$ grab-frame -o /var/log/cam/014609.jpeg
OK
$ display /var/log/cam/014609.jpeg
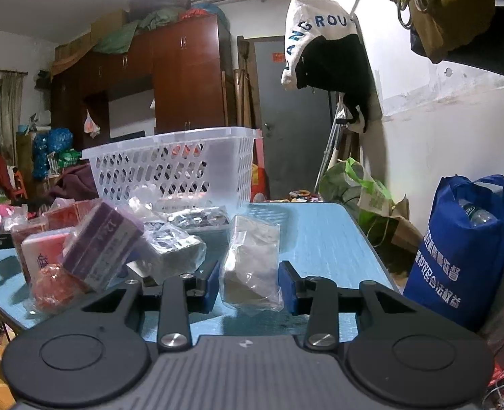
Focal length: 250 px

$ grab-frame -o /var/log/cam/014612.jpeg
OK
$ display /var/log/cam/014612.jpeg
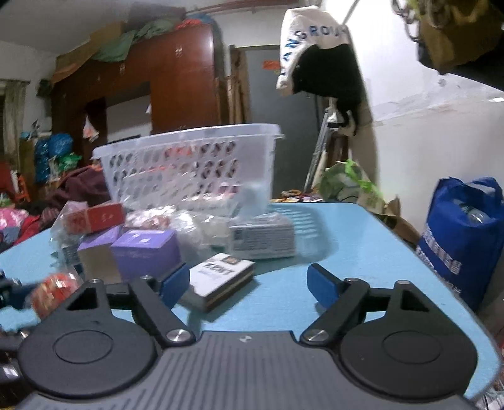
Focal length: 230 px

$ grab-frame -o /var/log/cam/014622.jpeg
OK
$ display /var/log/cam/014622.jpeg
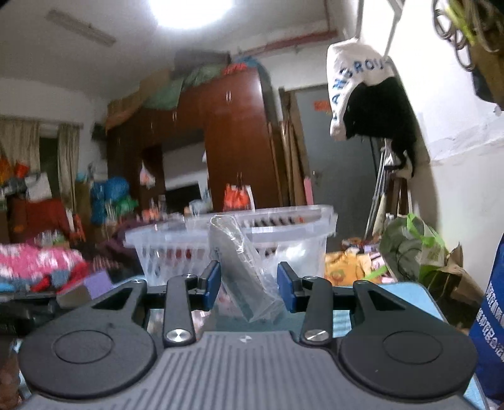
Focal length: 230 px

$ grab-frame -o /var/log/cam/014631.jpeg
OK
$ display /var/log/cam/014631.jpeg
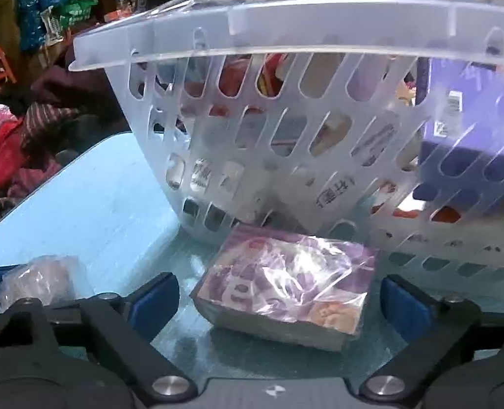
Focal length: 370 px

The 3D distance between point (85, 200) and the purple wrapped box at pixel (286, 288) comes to 0.22 m.
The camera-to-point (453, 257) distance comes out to 0.15 m.
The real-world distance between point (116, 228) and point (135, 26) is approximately 0.15 m.
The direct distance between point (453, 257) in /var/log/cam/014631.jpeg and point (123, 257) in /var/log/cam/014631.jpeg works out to 0.18 m.
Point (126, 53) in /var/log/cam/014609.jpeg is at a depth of 2.29 m.
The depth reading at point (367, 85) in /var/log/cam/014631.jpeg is 0.12 m.
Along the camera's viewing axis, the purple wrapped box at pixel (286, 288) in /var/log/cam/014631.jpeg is 0.13 m out.
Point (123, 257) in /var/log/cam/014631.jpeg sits 0.22 m from the camera.
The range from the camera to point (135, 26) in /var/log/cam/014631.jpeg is 0.14 m.
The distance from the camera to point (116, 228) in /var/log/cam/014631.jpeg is 0.24 m.
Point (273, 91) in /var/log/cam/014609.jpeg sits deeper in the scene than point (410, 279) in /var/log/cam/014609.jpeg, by 2.01 m.
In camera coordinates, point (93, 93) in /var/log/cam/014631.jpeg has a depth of 0.84 m.
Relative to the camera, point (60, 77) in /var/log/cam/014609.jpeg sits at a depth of 2.46 m.
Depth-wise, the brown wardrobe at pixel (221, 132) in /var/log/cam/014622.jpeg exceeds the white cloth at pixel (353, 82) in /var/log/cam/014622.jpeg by 1.56 m.
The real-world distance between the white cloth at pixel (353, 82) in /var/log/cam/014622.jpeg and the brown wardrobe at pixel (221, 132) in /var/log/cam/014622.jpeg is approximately 1.79 m.
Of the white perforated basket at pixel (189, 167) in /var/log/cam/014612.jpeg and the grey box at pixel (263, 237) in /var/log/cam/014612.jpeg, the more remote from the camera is the white perforated basket.
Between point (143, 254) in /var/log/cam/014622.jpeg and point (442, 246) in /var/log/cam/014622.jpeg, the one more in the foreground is point (143, 254) in /var/log/cam/014622.jpeg.
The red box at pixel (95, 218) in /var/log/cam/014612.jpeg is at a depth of 0.19 m.
